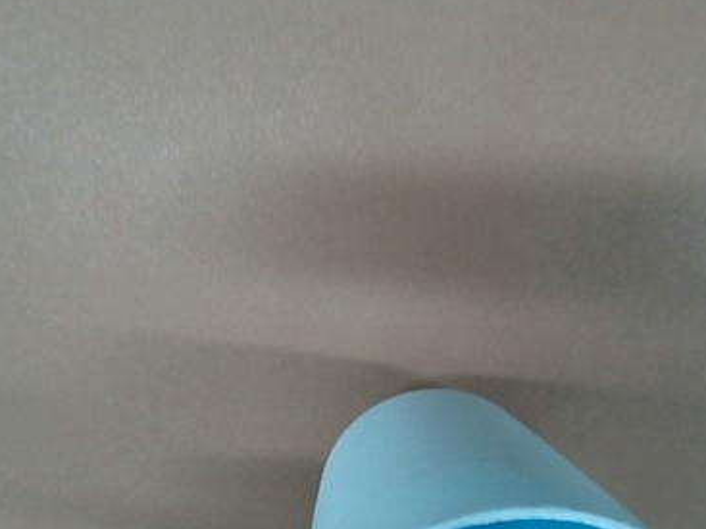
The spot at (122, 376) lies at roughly 21.1 centimetres from the camera.
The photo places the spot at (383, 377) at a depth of 20.8 centimetres.
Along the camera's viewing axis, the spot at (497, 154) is 20.1 centimetres out.
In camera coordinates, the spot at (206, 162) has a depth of 20.4 centimetres.
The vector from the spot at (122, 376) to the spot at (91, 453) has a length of 2.5 centimetres.
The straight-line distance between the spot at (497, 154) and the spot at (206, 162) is 7.8 centimetres.
